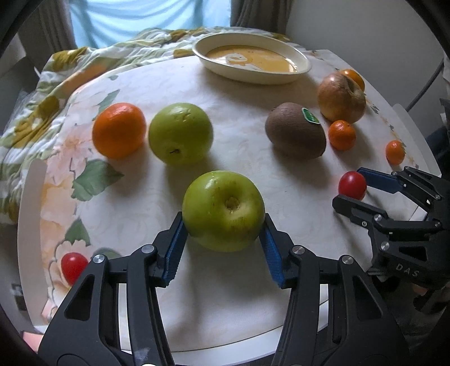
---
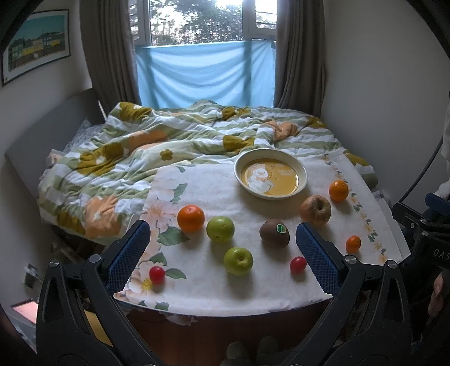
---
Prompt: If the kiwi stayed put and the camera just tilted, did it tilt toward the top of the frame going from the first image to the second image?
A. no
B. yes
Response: B

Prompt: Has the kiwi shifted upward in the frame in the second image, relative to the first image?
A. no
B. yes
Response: A

